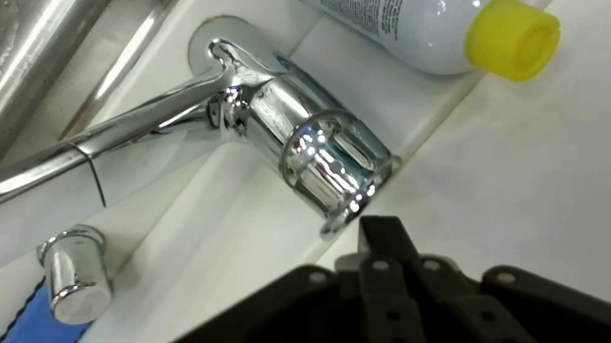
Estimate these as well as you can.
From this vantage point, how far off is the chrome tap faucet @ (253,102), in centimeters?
25.8 cm
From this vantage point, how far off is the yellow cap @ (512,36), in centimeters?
20.3 cm
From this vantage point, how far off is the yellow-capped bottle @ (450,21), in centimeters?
21.9 cm
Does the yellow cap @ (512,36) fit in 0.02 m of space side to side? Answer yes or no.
No
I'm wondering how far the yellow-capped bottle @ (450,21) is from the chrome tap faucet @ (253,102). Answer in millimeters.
111 mm
